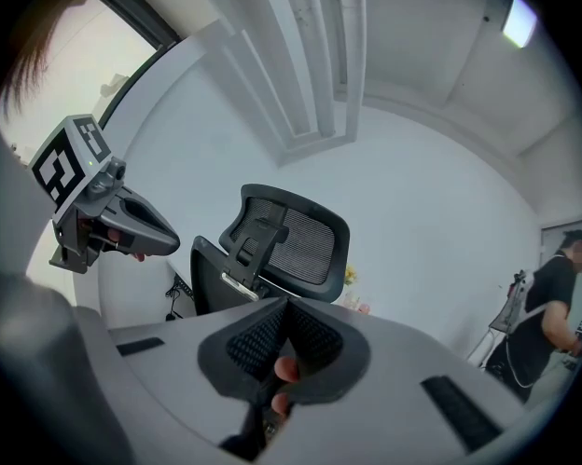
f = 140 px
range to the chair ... 27.4cm
